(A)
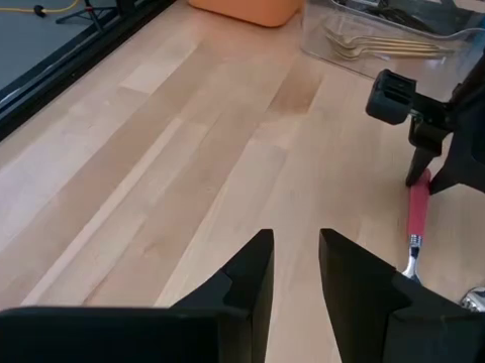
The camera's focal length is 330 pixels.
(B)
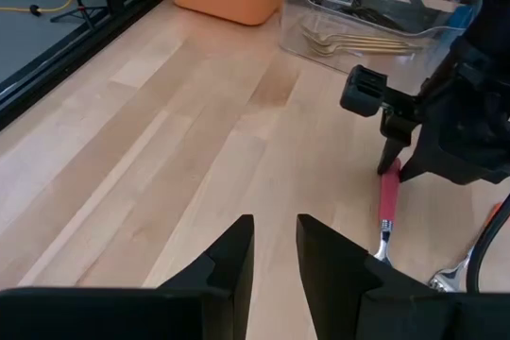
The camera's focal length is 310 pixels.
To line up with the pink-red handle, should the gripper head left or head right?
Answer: right
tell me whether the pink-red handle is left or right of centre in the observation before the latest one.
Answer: right
